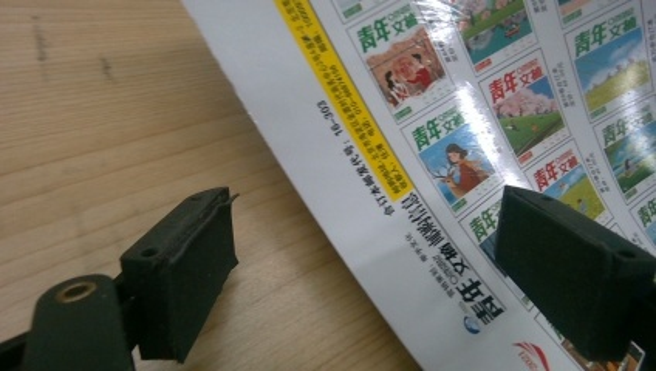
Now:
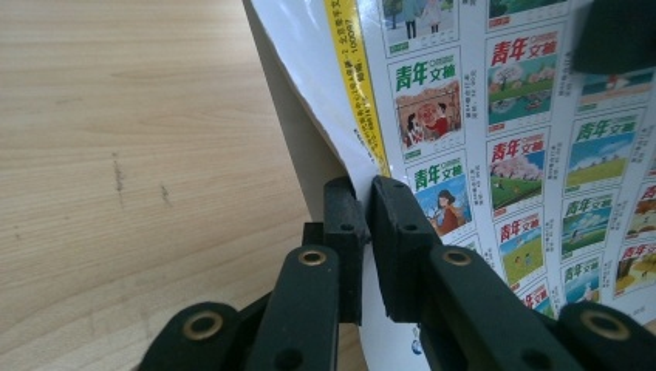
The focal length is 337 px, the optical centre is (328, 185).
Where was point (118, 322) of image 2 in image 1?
[37, 217]
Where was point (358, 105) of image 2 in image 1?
moved
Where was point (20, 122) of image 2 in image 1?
out of view
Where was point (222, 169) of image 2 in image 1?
[183, 42]
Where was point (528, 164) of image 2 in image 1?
moved
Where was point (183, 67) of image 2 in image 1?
out of view
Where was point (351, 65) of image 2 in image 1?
moved
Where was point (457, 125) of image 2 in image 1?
moved
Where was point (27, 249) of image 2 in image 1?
out of view
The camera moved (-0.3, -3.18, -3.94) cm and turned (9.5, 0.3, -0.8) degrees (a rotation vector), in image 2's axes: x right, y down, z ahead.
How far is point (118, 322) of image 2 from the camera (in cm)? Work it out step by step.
In image 1: (37, 217)
Lens distortion: small
Corrected for the turn = (37, 217) rotated by (-9.5, -0.3, 0.8) degrees = (24, 271)
Disparity in x = 24 − 118 = -94 px
Pixels from centre = 24 − 328 = -304 px
Depth = (focal length × move right − pixels from centre × move ahead) ÷ disparity = (337 × (-0.3) − (-304) × (-3.94)) ÷ (-94) = (-101.1 − 1197.76) ÷ (-94) = -1298.86 ÷ (-94) = 13.8 cm
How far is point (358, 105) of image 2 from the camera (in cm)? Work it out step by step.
In image 1: it moved, so can't triangulate
Estimated depth ≈ 10.3 cm
